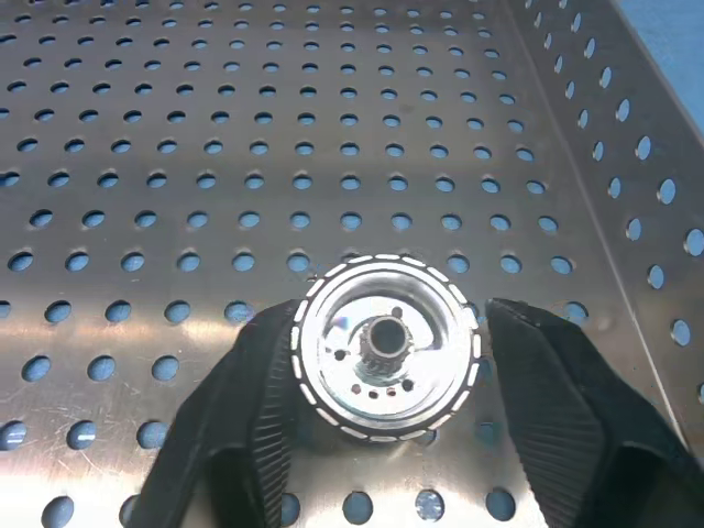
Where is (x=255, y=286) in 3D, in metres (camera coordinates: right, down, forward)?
(-0.027, 0.006, 0.128)

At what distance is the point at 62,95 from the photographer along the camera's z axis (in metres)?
0.173

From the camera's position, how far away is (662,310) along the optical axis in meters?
0.120

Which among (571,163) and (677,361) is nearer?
(677,361)

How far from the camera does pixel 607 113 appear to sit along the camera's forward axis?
0.147 metres

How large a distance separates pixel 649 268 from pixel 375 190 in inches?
3.39

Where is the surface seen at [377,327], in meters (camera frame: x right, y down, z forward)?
(0.007, 0.013, 0.092)

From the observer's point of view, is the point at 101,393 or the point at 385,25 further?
the point at 385,25

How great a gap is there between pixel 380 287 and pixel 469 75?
0.440 feet

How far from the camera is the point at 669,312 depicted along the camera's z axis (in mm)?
118

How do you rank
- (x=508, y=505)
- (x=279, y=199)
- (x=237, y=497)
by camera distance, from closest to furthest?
(x=237, y=497) → (x=508, y=505) → (x=279, y=199)

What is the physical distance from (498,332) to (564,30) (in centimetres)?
14.1

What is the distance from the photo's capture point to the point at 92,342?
11.7 cm

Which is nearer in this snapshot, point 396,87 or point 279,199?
point 279,199

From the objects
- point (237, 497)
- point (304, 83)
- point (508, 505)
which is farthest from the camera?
point (304, 83)

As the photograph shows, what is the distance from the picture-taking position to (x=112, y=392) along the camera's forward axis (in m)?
0.110

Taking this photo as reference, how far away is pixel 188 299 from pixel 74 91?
115 millimetres

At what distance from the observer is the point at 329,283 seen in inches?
3.86

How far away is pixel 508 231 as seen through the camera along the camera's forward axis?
142mm

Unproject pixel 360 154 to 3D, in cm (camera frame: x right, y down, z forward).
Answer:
(0.5, -4.1, 15.9)

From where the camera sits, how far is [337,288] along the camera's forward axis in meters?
0.099

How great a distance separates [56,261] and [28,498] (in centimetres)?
6.5

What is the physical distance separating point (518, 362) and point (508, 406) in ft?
0.036
